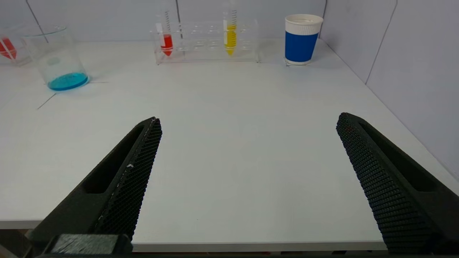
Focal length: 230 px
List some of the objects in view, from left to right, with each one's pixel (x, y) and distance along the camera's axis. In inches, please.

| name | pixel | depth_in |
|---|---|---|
| clear plastic cup | [52, 49] | 15.5 |
| test tube | [166, 42] | 20.6 |
| clear test tube rack | [204, 41] | 24.3 |
| test tube | [230, 11] | 19.1 |
| blue paper cup | [302, 30] | 18.2 |

